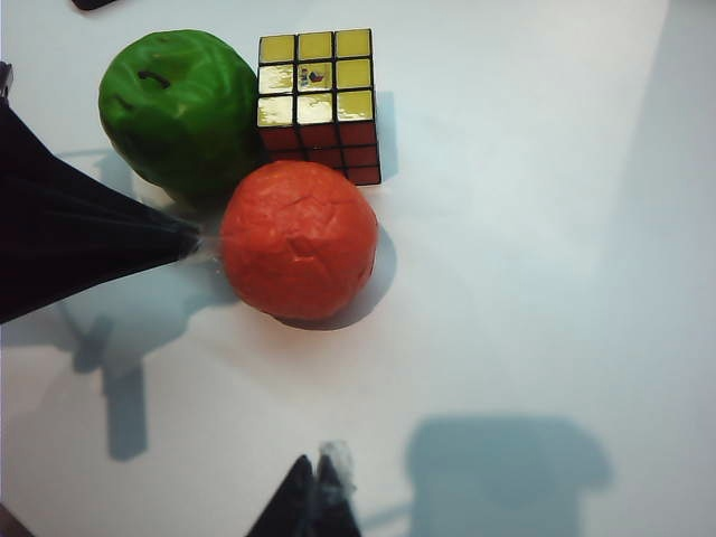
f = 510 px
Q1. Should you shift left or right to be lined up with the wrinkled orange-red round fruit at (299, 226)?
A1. left

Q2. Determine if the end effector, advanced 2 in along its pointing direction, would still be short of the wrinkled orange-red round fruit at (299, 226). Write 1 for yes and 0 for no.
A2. 1

